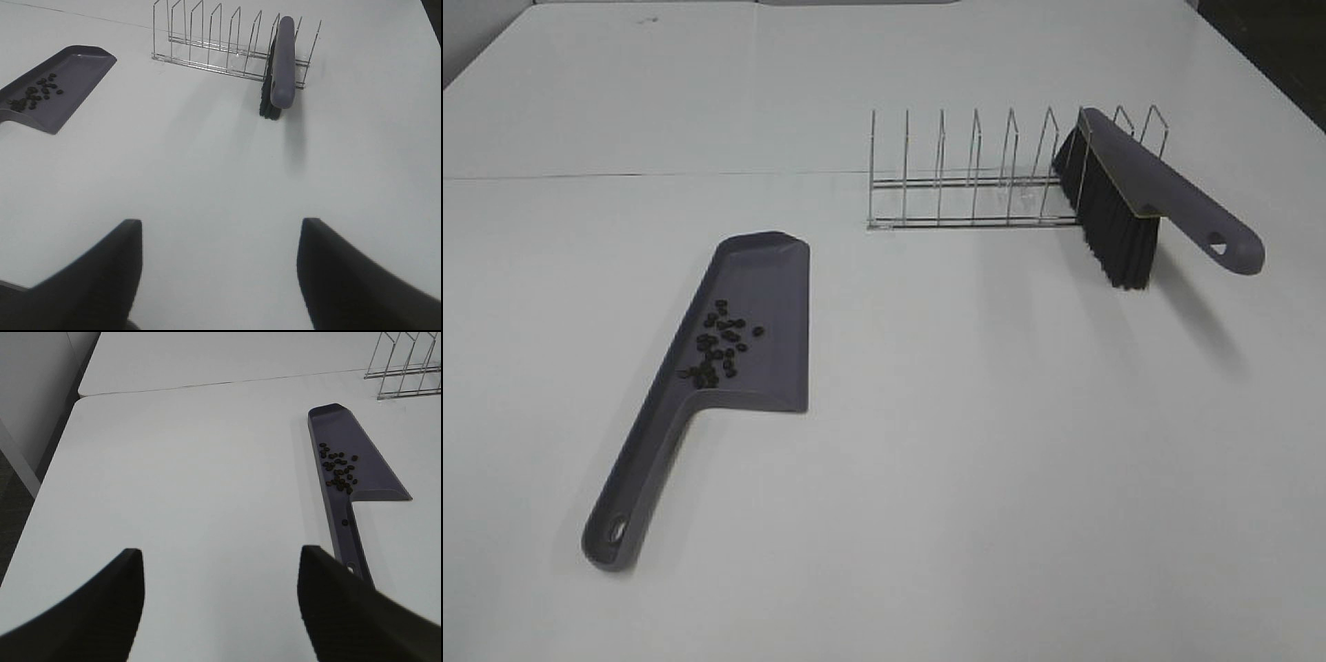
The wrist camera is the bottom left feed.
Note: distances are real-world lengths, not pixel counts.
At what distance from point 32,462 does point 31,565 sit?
226 millimetres

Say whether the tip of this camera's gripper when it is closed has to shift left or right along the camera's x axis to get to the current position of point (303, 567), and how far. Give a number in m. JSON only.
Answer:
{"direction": "right", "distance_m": 0.028}

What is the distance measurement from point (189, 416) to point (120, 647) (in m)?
0.52

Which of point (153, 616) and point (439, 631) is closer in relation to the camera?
point (439, 631)

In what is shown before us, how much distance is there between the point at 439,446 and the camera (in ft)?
1.63

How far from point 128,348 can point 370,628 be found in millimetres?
823

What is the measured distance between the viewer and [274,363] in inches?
27.27

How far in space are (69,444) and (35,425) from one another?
0.10 meters

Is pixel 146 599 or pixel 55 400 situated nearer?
pixel 146 599

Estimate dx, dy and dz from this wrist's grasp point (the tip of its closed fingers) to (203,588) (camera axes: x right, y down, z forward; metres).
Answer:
(-0.017, 0.085, 0.253)

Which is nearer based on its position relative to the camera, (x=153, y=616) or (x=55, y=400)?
(x=153, y=616)

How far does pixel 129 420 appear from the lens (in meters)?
0.59

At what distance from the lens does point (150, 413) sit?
600 mm

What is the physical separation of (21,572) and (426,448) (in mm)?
562

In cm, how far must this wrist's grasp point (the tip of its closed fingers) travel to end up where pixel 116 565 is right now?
3.7

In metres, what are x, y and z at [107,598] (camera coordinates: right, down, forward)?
(-0.028, 0.029, 0.086)

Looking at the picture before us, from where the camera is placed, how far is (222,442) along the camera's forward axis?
0.54 metres

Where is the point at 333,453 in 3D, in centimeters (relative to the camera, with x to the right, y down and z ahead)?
(16.1, -4.1, 48.3)

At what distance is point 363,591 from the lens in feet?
0.28

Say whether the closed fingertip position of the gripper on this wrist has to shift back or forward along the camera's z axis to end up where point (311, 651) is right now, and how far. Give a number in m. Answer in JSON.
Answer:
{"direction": "forward", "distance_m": 0.203}

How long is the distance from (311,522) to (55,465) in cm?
38.8

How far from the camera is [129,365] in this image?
727 millimetres

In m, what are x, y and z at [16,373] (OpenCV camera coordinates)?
(-0.333, -0.178, 0.564)

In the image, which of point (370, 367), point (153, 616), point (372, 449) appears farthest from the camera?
point (370, 367)

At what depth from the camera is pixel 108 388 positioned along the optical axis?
2.202 ft

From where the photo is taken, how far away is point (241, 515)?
436 millimetres

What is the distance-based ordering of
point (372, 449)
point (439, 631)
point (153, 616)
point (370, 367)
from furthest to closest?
point (370, 367)
point (372, 449)
point (153, 616)
point (439, 631)
